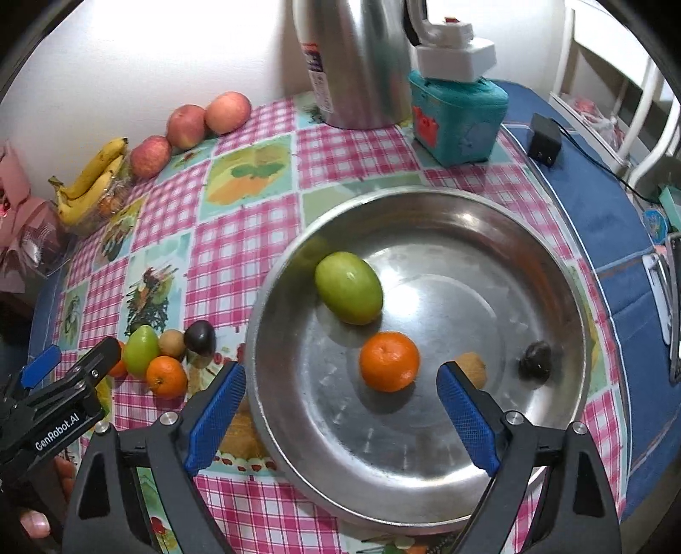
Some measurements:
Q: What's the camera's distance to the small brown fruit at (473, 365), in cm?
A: Its depth is about 14.2 centimetres.
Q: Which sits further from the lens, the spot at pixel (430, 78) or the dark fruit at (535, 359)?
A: The spot at pixel (430, 78) is further.
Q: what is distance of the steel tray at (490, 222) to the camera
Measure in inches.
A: Looks like 6.7 inches.
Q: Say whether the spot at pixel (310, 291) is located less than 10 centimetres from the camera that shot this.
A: No.
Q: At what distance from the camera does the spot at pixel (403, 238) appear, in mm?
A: It's 199 millimetres away.
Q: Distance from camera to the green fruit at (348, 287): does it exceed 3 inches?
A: Yes.
